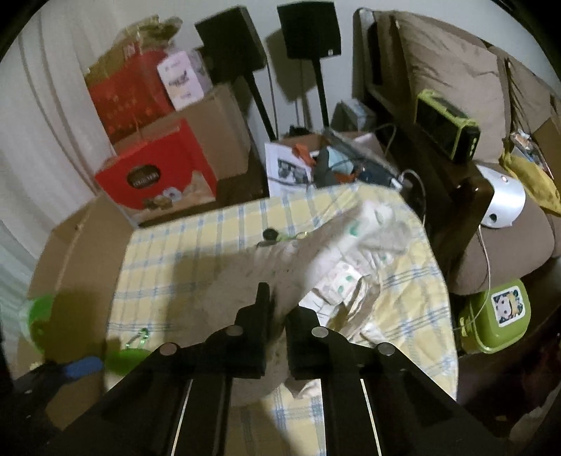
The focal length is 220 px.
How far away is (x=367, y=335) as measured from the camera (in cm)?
15.1

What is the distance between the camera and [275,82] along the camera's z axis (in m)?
0.736

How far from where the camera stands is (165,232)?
0.960 feet

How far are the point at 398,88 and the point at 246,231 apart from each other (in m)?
0.744

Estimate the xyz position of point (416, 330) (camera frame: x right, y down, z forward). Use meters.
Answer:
(0.124, 0.088, 0.145)

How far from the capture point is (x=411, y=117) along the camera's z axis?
15.75 inches

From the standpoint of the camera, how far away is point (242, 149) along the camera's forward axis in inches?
24.13

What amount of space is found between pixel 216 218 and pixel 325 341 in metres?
0.243

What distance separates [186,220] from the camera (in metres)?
0.296

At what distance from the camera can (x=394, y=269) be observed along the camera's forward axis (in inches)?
7.29

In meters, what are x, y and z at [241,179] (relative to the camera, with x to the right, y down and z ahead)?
(-0.107, -0.159, 0.630)

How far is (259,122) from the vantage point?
0.848 meters

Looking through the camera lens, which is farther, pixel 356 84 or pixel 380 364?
pixel 356 84

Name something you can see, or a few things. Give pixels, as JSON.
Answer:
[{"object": "cloth", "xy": [350, 253]}]

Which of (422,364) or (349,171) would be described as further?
(349,171)

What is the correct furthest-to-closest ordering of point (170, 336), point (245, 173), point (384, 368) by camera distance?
point (245, 173)
point (170, 336)
point (384, 368)

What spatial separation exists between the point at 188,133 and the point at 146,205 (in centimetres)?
24.9

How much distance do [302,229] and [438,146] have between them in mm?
337
